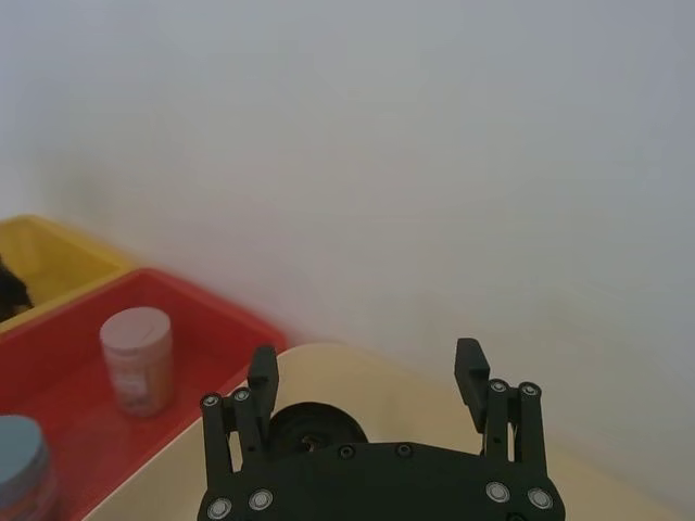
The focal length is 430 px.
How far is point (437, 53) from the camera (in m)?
0.24
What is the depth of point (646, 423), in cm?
27.5
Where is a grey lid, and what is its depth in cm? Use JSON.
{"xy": [23, 447], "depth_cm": 23.2}
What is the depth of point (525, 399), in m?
0.14
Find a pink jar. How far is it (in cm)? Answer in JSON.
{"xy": [136, 335], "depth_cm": 31.7}
